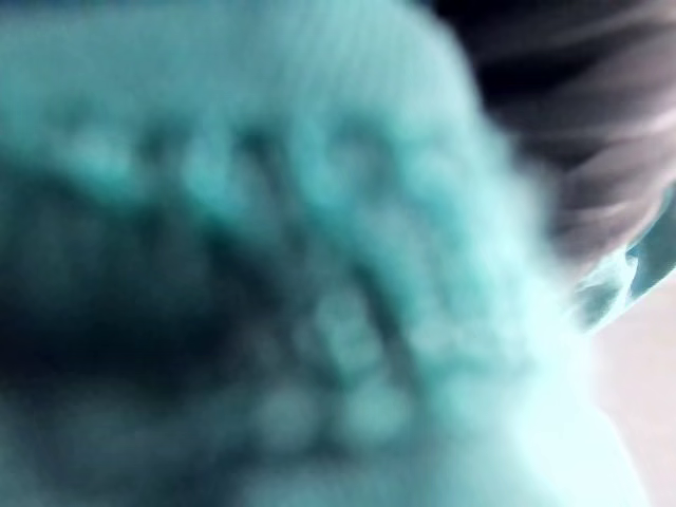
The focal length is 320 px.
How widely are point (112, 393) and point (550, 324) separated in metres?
0.07

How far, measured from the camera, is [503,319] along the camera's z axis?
0.189 feet

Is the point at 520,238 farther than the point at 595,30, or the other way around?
the point at 520,238

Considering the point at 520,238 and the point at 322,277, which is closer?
the point at 322,277

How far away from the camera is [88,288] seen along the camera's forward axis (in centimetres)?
4.3

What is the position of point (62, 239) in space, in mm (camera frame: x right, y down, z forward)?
(-37, -3, 42)

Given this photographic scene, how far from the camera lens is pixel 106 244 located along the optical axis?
0.142ft

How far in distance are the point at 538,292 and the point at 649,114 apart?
36mm

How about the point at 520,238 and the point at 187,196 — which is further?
the point at 520,238

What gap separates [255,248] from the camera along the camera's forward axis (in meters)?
0.05

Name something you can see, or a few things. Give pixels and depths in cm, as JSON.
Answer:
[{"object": "teal cloth", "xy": [264, 264], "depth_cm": 4.6}]

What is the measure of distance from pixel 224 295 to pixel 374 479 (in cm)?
3.5

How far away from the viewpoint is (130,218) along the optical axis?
0.04 meters

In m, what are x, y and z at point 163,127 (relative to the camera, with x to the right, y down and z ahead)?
(-0.024, -0.018, 0.042)

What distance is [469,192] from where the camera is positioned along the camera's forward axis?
0.249 feet

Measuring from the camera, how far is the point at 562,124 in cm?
7.7

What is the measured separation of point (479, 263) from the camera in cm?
6.6

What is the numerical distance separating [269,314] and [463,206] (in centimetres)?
5.0
